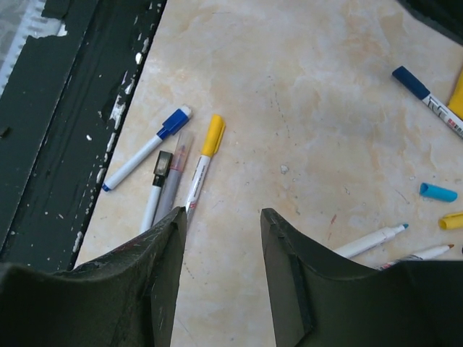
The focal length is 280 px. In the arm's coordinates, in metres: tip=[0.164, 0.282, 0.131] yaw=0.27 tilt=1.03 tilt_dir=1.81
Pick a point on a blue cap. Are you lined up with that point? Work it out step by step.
Blue cap: pixel (179, 118)
Spot straight below the gripper: (218, 217)
Offset right in the picture ≈ -0.040 m
Offset up in the picture ≈ 0.092 m
Picture right, in the arm's axes = (cos(yaw), sin(yaw)) = (cos(0.27), sin(0.27)) = (0.964, 0.267)
Picture up, in the arm's axes = (-sin(yaw), cos(yaw)) = (-0.267, 0.964)
Move = offset right × picture right + offset up × picture up = -0.040 × (0.964, 0.267) + 0.092 × (-0.267, 0.964) = (-0.063, 0.078) m
Target = tip + move = (0.164, 0.282) + (-0.063, 0.078) = (0.101, 0.360) m
Length of the move = √((-0.063)² + 0.078²) = 0.100 m
Lined up (within 0.02 m)? 0.100 ≥ 0.02, so no
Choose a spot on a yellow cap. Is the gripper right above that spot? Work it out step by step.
Yellow cap: pixel (218, 124)
Spot straight below the gripper: (218, 217)
Offset right in the picture ≈ -0.003 m
Offset up in the picture ≈ 0.088 m
Picture right, in the arm's axes = (cos(yaw), sin(yaw)) = (cos(0.27), sin(0.27)) = (0.964, 0.267)
Picture up, in the arm's axes = (-sin(yaw), cos(yaw)) = (-0.267, 0.964)
Move = offset right × picture right + offset up × picture up = -0.003 × (0.964, 0.267) + 0.088 × (-0.267, 0.964) = (-0.026, 0.084) m
Target = tip + move = (0.164, 0.282) + (-0.026, 0.084) = (0.138, 0.366) m
Length of the move = √((-0.026)² + 0.084²) = 0.088 m
Lined up (within 0.02 m)? 0.088 ≥ 0.02, so no
